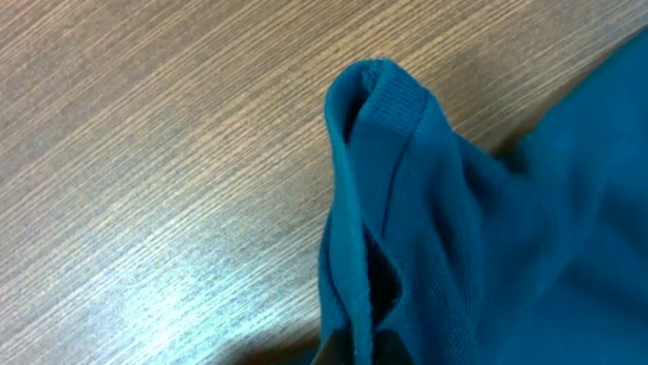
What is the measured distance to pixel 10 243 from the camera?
0.849 ft

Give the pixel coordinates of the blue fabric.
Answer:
[389,261]

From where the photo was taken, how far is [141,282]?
9.43 inches

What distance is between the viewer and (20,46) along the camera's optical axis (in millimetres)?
265

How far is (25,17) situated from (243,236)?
6.83 inches

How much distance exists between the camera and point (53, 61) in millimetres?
259

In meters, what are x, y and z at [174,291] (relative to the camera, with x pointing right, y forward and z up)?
(-0.074, 0.235, -0.055)

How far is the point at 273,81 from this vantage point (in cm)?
23.0

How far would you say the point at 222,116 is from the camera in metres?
0.23

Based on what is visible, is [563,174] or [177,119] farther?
[177,119]

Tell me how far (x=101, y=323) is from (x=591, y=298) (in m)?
0.24

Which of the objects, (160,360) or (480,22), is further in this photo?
(160,360)

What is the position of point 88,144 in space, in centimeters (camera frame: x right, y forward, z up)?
(-12.3, 25.1, 2.0)

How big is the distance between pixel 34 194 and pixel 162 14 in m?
0.12

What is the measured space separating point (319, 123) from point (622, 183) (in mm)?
141

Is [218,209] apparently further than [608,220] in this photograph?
Yes

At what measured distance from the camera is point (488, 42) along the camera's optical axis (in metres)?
0.21

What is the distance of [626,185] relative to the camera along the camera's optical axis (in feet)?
0.61
